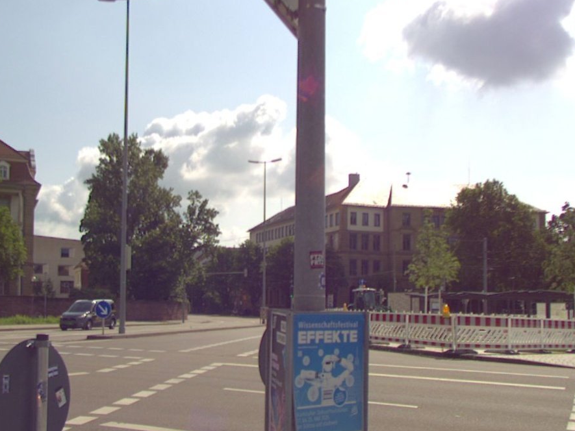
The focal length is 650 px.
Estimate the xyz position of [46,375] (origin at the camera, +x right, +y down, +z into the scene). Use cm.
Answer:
(-444, 285, 1131)

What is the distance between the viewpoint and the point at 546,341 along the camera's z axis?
21.2 metres

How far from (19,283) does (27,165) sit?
1388 centimetres

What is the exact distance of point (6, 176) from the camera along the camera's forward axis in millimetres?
72987

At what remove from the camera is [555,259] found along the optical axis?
88.4 ft

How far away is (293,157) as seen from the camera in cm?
395

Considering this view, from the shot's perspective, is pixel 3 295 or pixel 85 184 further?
pixel 85 184

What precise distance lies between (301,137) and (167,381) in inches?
311

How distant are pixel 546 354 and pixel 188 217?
61152 millimetres

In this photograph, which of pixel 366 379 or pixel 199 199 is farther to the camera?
pixel 199 199

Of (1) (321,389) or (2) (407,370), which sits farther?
(2) (407,370)

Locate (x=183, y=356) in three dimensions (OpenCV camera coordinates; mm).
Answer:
(-2596, 3414, 15783)

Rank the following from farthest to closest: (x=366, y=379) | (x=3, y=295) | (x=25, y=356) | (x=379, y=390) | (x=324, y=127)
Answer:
(x=3, y=295) > (x=25, y=356) > (x=366, y=379) > (x=379, y=390) > (x=324, y=127)

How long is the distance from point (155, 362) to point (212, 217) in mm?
65019

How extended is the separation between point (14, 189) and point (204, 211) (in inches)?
886

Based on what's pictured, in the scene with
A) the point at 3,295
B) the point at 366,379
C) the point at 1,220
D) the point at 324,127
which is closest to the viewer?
the point at 324,127

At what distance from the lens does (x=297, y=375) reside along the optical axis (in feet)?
40.2

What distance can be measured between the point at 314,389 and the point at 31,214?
70.4m

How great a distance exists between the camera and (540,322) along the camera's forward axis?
2098 centimetres

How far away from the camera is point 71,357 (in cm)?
1504

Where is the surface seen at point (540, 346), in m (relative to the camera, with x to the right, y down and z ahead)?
(7.66, 3.97, 20.79)

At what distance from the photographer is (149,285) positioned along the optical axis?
7219 cm

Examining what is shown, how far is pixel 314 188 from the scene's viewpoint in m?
3.97
